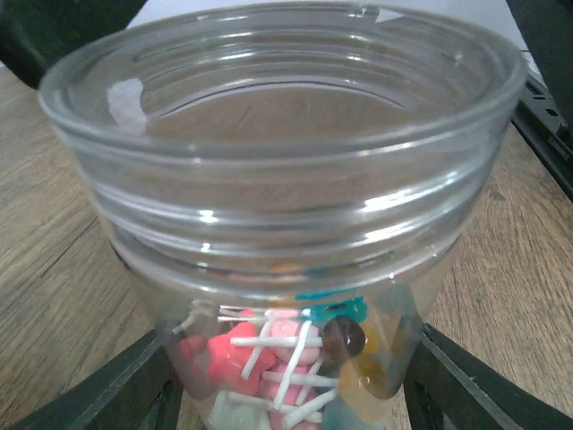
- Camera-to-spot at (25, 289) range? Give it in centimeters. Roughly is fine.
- about 18cm
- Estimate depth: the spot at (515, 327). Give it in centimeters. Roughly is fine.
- about 15cm
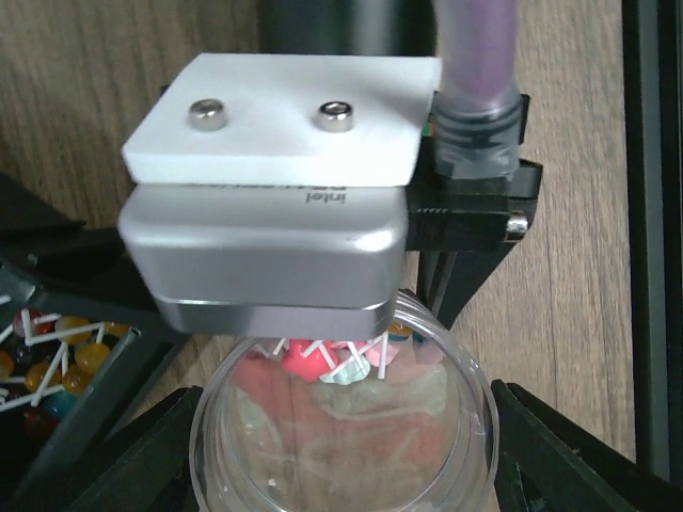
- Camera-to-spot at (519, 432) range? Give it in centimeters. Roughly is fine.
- about 9cm
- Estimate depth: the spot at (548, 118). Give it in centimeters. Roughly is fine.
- about 20cm
